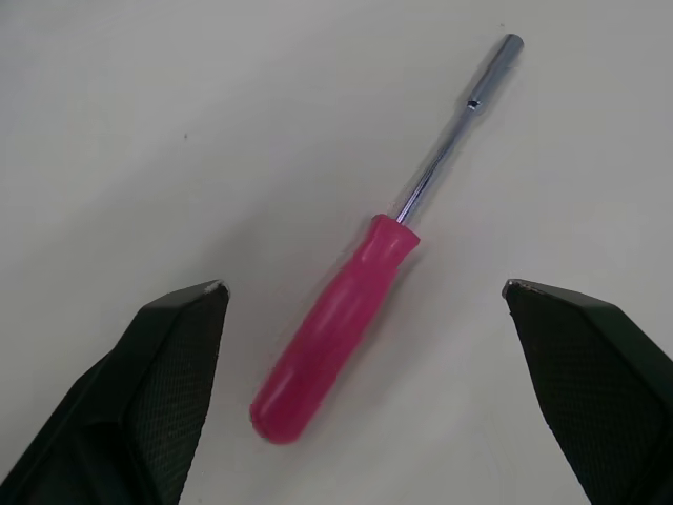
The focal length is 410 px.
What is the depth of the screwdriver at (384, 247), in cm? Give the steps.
Physical size ≈ 16.8 cm
Edges: (265, 437), (518, 35)
Size in pixels = sqrt((518 - 265)^2 + (437 - 35)^2) = 475 px
Depth = focal length * physical size / size in pixels = 410 * 16.8 / 475 = 14.5 cm
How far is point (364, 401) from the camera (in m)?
0.14
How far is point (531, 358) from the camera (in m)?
0.09
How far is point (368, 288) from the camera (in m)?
0.14
